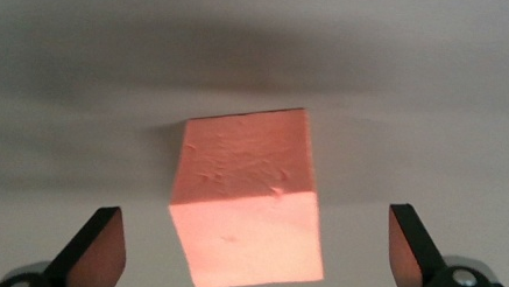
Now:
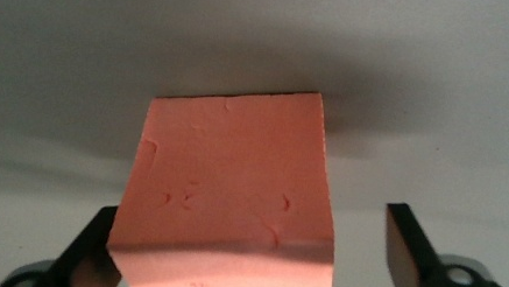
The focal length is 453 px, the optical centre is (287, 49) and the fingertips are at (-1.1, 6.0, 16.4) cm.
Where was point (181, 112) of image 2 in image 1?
[209, 127]
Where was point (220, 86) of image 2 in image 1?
[231, 106]
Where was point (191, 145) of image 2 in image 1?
[218, 146]
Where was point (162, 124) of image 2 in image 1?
[197, 135]
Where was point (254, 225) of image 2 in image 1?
[262, 189]
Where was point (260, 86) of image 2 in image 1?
[260, 104]
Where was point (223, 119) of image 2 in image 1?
[238, 129]
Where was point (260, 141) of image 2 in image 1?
[264, 140]
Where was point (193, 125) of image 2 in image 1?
[218, 134]
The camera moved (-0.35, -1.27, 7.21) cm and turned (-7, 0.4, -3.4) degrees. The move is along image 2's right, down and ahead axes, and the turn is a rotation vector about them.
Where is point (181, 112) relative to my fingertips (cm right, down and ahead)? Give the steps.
Match in image 1: (209, 127)
Lens distortion: small
Without the rotation = (209, 127) rotated by (7, -0.4, 3.4) degrees = (204, 66)
Shift in y = 66 - 112 = -46 px
Pixels from centre = 66 - 49 = 17 px
Depth = (focal length * move down - pixels from centre * move ahead) / shift = (453 * (-1.27) - 17 * 7.21) / (-46) = (-575.31 - 122.57) / (-46) = -697.88 / (-46) = 15.2 cm
Right of the camera = (x - centre x) * depth / focal length = (181 - 287) * 15.2 / 453 = -3.6 cm
Down from the camera = (y - centre y) * depth / focal length = (112 - 49) * 15.2 / 453 = 2.1 cm
Offset = (right, down, depth) - fingertips = (-3.6, 2.1, 15.2) - (-1.1, 6.0, 16.4) = (-2.5, -3.9, -1.2) cm
Between the fingers? no
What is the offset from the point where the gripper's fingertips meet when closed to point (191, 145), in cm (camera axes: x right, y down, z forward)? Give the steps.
Match in image 1: (218, 146)
Lens distortion: small
Without the rotation = (218, 146) rotated by (7, -0.4, 3.4) degrees = (212, 85)
Shift in y = 85 - 145 = -60 px
Pixels from centre = 85 - 49 = 36 px
Depth = (focal length * move down - pixels from centre * move ahead) / shift = (453 * (-1.27) - 36 * 7.21) / (-60) = (-575.31 - 259.56) / (-60) = -834.87 / (-60) = 13.9 cm
Right of the camera = (x - centre x) * depth / focal length = (191 - 287) * 13.9 / 453 = -2.9 cm
Down from the camera = (y - centre y) * depth / focal length = (145 - 49) * 13.9 / 453 = 2.9 cm
Offset = (right, down, depth) - fingertips = (-2.9, 2.9, 13.9) - (-1.1, 6.0, 16.4) = (-1.8, -3.1, -2.5) cm
Between the fingers? no
